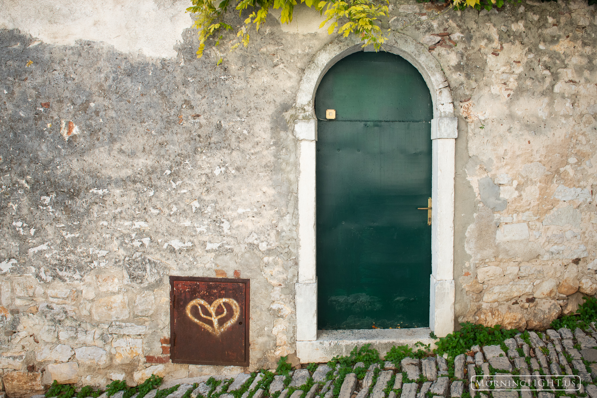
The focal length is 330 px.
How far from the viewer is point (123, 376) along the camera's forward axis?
2953 millimetres

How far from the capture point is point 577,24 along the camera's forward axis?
284 cm

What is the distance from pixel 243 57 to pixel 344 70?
924 millimetres

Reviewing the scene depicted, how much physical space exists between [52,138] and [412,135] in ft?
10.6

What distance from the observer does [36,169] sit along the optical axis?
9.36 ft

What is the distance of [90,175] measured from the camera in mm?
2846

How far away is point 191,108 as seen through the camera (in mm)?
2783

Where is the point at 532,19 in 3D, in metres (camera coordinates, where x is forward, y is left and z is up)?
(2.81, -2.03, 1.55)

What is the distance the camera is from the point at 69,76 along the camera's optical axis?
280 cm

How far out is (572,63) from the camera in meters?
2.84

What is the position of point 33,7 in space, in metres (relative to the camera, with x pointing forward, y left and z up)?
(2.78, 2.27, 1.64)

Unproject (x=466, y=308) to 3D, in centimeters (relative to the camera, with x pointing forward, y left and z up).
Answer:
(297, -154, -100)

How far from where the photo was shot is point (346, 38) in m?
2.76

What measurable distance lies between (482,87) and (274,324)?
9.07 ft

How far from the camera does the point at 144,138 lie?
2805 mm

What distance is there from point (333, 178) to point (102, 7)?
2.48 m

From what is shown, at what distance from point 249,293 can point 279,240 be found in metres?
0.53

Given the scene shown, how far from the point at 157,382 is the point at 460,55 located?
12.9 feet
